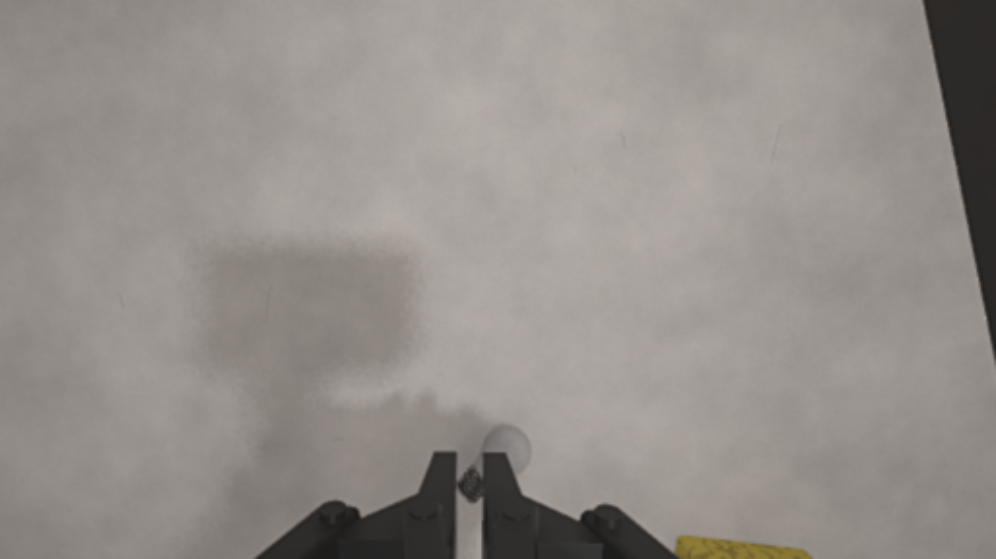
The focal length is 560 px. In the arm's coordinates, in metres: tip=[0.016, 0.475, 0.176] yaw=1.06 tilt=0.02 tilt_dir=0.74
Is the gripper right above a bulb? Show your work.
Bulb: pixel (496, 443)
Spot straight below the gripper: (463, 324)
Error right in the image ~ 0.015 m
Error up in the image ~ -0.051 m
Image right, in the arm's axes = (cos(yaw), sin(yaw)) = (cos(1.06), sin(1.06)) = (0.489, 0.872)
Image up, in the arm's axes = (-sin(yaw), cos(yaw)) = (-0.872, 0.489)
Move = error right * image right + error up * image up = 0.015 * (0.489, 0.872) + (-0.051) * (-0.872, 0.489) = (0.052, -0.012) m
New position = tip + move = (0.016, 0.475) + (0.052, -0.012) = (0.068, 0.463) m
Distance to move = sqrt(0.052**2 + (-0.012)**2) = 0.053 m
Lined up (within 0.02 m)? 0.053 >= 0.02, so no
